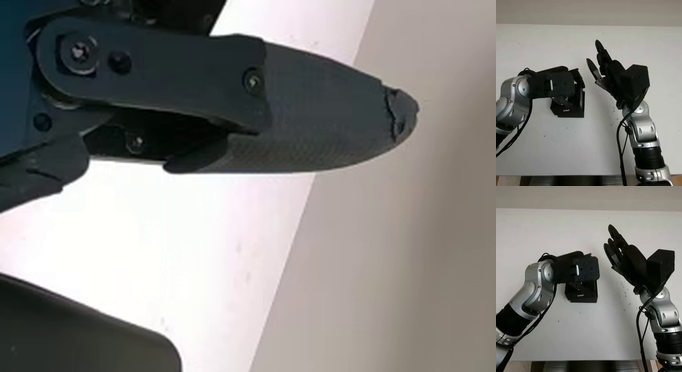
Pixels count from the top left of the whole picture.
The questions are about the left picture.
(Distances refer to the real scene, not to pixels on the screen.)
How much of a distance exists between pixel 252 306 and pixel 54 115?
25.63 inches

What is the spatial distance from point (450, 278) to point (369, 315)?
9.4 cm

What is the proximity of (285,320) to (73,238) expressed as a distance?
1.380 feet

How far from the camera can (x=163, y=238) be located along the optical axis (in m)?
0.51

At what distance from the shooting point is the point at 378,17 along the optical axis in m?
0.99

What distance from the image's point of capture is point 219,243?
0.61m

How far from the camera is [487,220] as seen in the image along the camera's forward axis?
0.83 metres

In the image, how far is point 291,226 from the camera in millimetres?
806

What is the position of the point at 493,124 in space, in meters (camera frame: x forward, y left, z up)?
(0.888, -0.277, 0.071)

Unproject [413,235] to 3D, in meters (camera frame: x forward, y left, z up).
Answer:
(0.826, -0.175, -0.053)

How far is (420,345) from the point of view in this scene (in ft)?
2.51

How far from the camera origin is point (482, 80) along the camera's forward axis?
921mm

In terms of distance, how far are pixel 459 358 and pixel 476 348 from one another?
0.76 inches

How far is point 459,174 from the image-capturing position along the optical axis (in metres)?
0.86

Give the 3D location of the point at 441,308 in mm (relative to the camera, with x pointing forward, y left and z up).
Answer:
(784, -192, -123)

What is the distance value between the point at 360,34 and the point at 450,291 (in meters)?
0.35

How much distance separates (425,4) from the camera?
0.99m

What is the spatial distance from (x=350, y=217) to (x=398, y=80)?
0.662ft
